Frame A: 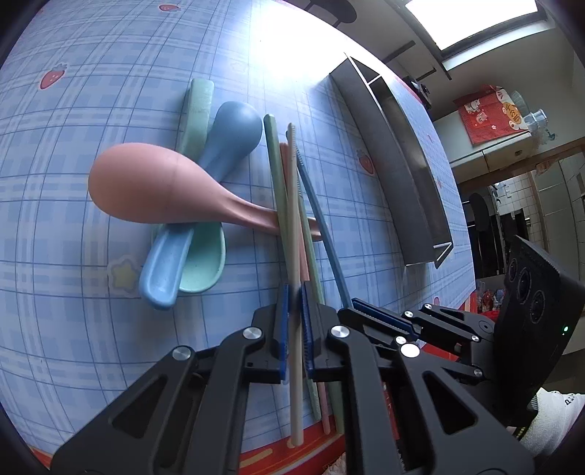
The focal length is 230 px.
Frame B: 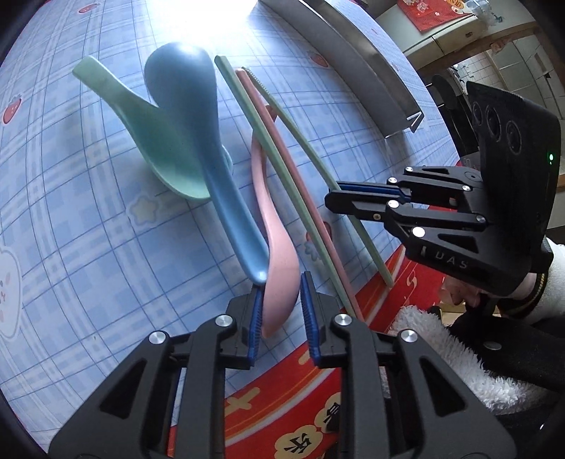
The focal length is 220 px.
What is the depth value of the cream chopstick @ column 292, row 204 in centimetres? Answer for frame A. 13.0
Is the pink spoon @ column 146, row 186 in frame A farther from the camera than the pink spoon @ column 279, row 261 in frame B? no
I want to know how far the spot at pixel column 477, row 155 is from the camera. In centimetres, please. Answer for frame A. 125.2
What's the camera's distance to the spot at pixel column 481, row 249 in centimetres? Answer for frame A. 262.6
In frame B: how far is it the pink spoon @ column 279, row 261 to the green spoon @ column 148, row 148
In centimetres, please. 8.9
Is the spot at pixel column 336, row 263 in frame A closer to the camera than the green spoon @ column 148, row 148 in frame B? no
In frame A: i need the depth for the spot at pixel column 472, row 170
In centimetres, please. 147.1
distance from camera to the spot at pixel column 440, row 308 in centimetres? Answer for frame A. 15.3
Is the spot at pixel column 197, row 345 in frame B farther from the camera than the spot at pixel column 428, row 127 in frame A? no
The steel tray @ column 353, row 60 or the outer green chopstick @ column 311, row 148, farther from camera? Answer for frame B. steel tray
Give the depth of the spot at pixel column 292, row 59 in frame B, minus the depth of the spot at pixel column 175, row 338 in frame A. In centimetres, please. 8.0
